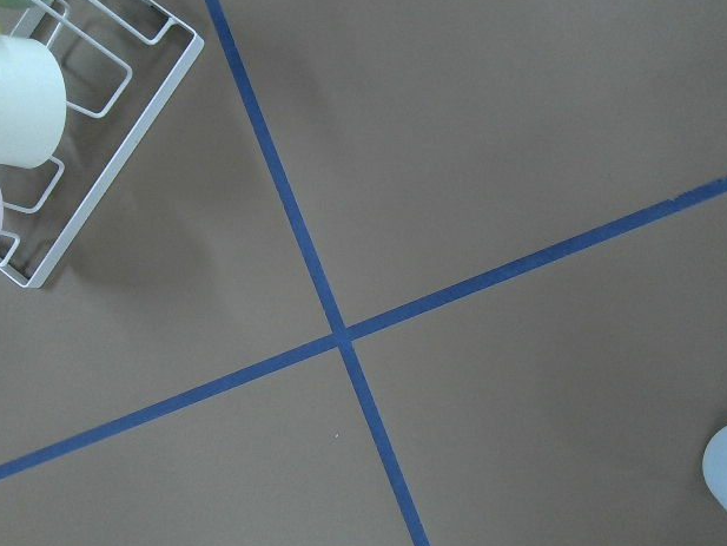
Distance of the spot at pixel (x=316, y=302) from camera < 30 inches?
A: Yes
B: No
A
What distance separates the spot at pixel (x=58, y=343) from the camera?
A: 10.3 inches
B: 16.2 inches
B
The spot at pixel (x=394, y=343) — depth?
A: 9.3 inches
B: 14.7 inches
B
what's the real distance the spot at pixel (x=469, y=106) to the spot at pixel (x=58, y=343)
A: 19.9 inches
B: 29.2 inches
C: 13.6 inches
C
